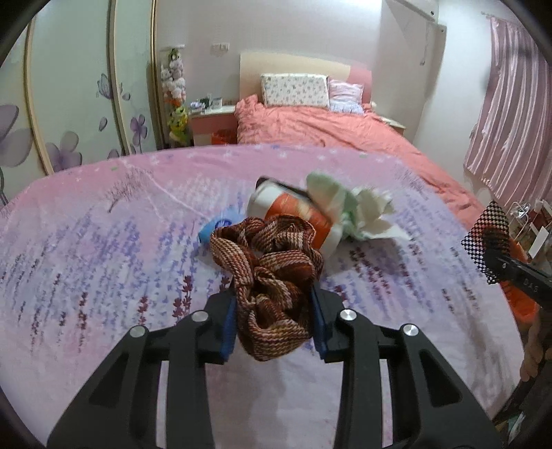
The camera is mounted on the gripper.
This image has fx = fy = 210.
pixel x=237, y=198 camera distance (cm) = 29
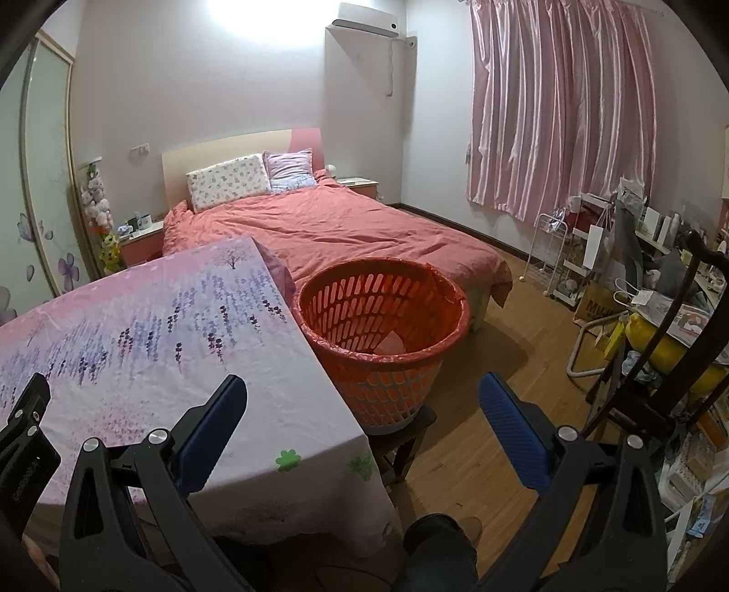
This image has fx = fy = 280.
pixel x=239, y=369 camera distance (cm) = 28
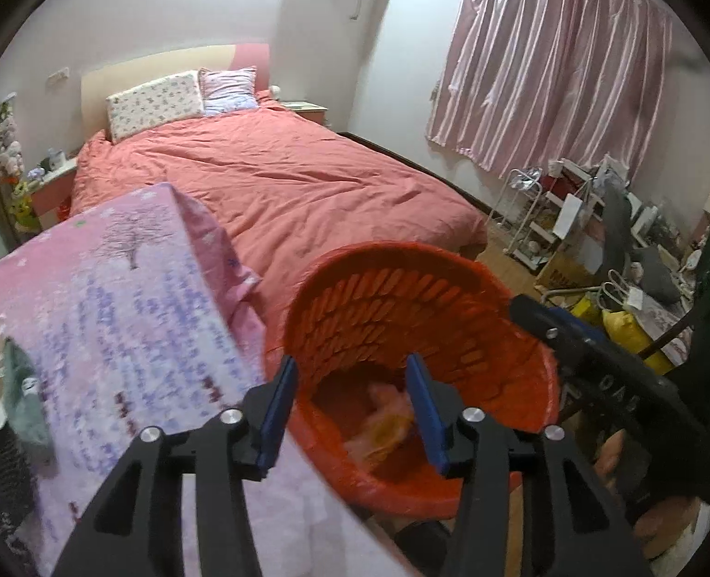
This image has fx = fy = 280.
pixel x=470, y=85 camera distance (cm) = 166
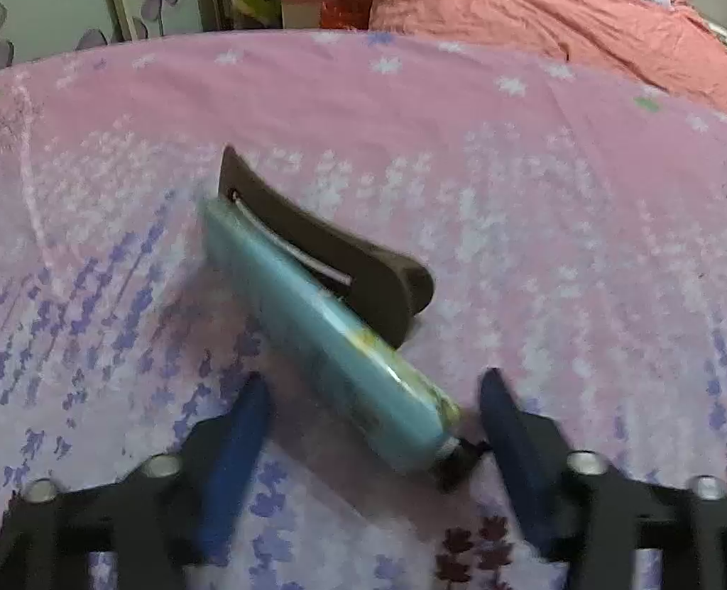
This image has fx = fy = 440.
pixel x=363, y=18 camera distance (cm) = 138
